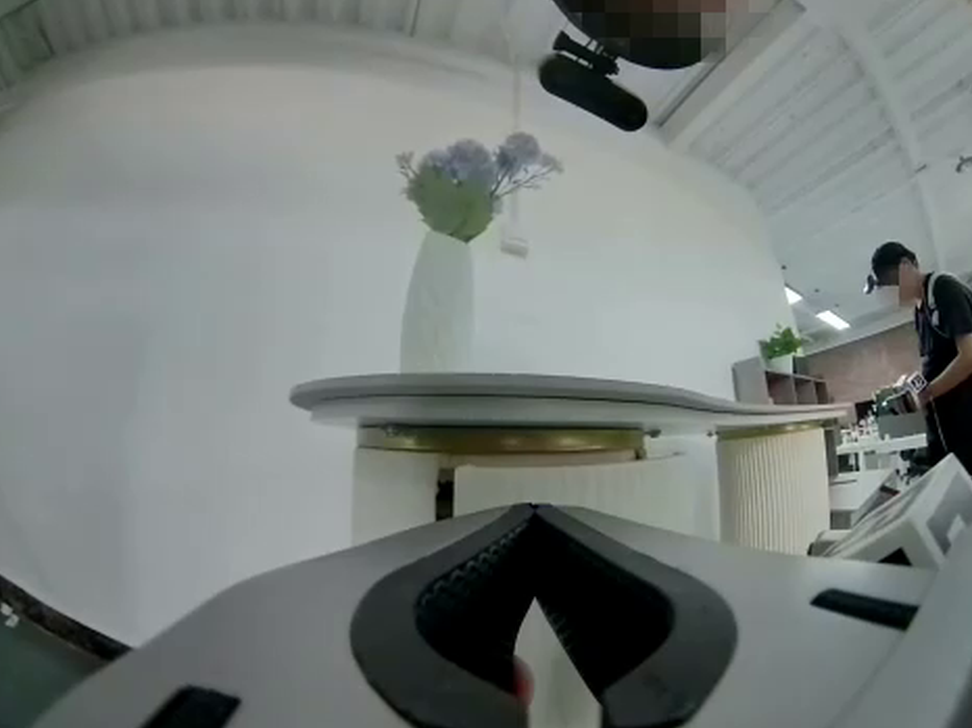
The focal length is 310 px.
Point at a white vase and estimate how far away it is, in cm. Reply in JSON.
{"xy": [439, 311], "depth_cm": 29.7}
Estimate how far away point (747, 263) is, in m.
1.678
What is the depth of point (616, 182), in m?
1.334
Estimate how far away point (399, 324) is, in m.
0.766
